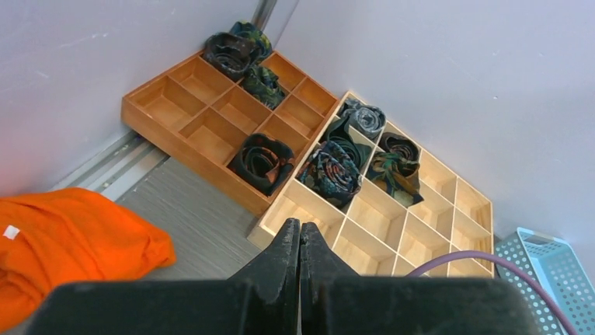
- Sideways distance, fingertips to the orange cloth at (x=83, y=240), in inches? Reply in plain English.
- It's 9.0 in to the left.
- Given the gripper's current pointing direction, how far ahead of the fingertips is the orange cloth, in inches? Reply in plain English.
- Close to 3.9 in.
